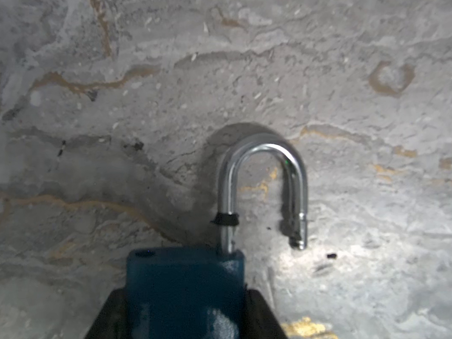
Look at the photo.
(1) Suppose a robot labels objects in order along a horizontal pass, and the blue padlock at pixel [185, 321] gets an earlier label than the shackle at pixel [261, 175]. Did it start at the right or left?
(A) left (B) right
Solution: A
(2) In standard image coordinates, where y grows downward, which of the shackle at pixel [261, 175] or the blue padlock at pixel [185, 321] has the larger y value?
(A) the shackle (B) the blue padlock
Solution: B
